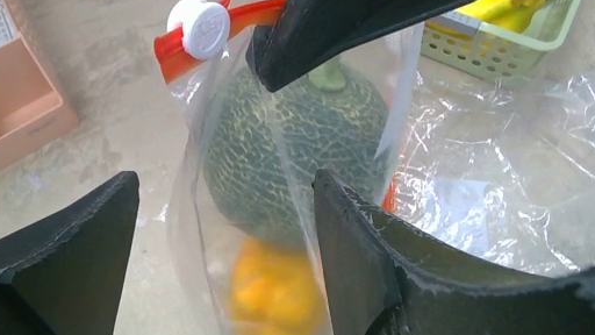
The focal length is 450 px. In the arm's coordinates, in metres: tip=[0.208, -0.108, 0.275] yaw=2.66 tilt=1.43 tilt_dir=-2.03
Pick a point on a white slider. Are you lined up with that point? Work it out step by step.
White slider: at (203, 20)
Where the gripper would land if it went straight down: (277, 315)
Error right in the picture: about 0.002 m
Error up in the picture: about 0.019 m
Picture right, in the arm's axes = (cos(yaw), sin(yaw)) = (cos(2.66), sin(2.66)) = (-0.886, 0.463)
Picture up, in the arm's axes = (-sin(yaw), cos(yaw)) = (-0.463, -0.886)
Move = error right * picture right + error up * picture up = 0.002 * (-0.886, 0.463) + 0.019 * (-0.463, -0.886) = (-0.011, -0.016) m
New position = tip + move = (0.208, -0.108) + (-0.011, -0.016) = (0.197, -0.124) m
Length of the move = sqrt((-0.011)^2 + (-0.016)^2) = 0.019 m
Lined up (within 0.02 m)? 0.019 < 0.02, so yes
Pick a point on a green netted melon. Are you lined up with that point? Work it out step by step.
Green netted melon: at (330, 113)
Where the gripper would land if it went straight down: (277, 315)
Error right in the picture: about 0.038 m
Error up in the picture: about 0.037 m
Picture right, in the arm's axes = (cos(yaw), sin(yaw)) = (cos(2.66), sin(2.66)) = (-0.886, 0.463)
Picture up, in the arm's axes = (-sin(yaw), cos(yaw)) = (-0.463, -0.886)
Move = error right * picture right + error up * picture up = 0.038 * (-0.886, 0.463) + 0.037 * (-0.463, -0.886) = (-0.051, -0.015) m
New position = tip + move = (0.208, -0.108) + (-0.051, -0.015) = (0.157, -0.123) m
Length of the move = sqrt((-0.051)^2 + (-0.015)^2) = 0.053 m
Lined up (within 0.02 m)? 0.053 >= 0.02, so no
